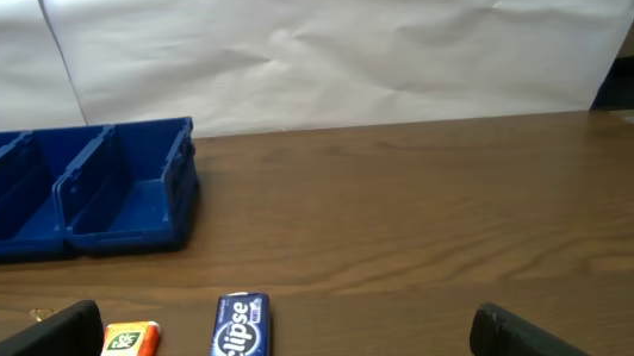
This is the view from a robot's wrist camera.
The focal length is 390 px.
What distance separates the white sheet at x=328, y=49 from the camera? 55.1 centimeters
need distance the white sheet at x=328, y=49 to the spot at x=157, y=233 34.8 centimeters
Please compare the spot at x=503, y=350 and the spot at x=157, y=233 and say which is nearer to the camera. the spot at x=503, y=350
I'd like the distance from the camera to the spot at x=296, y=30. 53.2 centimeters
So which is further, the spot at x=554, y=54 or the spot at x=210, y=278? the spot at x=554, y=54
